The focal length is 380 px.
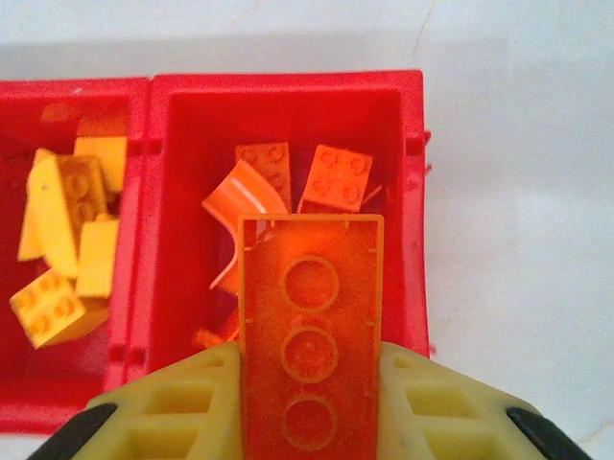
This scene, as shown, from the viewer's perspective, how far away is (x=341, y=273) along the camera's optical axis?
0.081 meters

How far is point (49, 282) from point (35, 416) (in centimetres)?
6.7

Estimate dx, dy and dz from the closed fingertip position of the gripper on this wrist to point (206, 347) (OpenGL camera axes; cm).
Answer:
(-5.3, -2.7, -10.2)

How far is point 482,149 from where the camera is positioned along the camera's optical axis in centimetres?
22.8

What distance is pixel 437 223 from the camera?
225 millimetres

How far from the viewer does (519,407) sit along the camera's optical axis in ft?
0.210

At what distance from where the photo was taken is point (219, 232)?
224mm

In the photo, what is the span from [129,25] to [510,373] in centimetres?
33.4

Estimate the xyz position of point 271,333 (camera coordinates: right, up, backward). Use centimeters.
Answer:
(-0.7, -2.2, -8.2)

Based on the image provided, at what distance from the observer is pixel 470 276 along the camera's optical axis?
219 millimetres

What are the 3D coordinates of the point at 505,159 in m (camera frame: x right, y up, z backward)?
(0.121, 0.043, -0.226)

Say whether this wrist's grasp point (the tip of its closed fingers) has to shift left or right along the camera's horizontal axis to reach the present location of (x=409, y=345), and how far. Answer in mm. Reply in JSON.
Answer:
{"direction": "right", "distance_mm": 39}

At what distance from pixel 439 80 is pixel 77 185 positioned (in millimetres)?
221

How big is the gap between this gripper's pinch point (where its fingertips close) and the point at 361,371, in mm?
17

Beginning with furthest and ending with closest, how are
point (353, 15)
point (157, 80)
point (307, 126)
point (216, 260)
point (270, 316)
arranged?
1. point (353, 15)
2. point (216, 260)
3. point (307, 126)
4. point (157, 80)
5. point (270, 316)

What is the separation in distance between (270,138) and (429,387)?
0.550 ft

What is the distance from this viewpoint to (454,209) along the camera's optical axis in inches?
8.86

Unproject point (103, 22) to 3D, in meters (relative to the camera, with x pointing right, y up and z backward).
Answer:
(-0.144, 0.148, -0.266)

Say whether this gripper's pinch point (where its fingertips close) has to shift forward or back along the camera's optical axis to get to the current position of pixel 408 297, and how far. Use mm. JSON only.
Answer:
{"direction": "forward", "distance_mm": 53}

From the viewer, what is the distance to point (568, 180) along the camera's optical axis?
0.725 ft

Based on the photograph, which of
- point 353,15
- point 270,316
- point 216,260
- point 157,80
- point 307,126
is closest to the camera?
point 270,316

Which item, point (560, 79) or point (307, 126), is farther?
point (560, 79)

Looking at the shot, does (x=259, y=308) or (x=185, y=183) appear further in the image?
(x=185, y=183)

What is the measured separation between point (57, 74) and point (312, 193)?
21.0 centimetres

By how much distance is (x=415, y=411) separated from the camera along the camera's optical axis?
0.236 ft

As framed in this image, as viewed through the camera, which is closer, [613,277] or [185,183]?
[185,183]

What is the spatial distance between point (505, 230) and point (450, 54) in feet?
0.382
